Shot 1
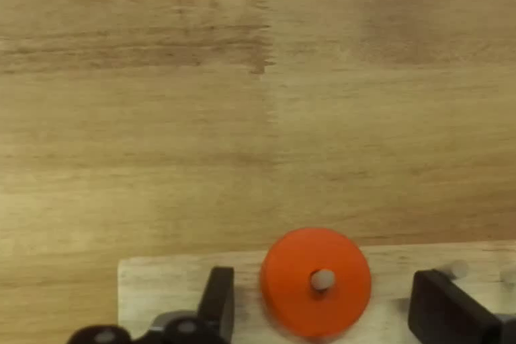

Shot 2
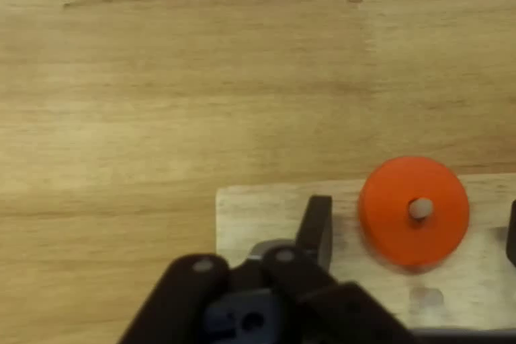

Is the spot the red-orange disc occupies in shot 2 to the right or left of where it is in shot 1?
right
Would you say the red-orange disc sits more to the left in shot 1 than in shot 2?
yes
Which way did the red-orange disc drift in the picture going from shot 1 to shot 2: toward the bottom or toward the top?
toward the top
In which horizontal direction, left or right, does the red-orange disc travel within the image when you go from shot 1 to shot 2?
right
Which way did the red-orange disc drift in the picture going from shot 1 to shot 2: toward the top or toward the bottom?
toward the top
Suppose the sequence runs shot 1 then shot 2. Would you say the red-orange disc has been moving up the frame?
yes
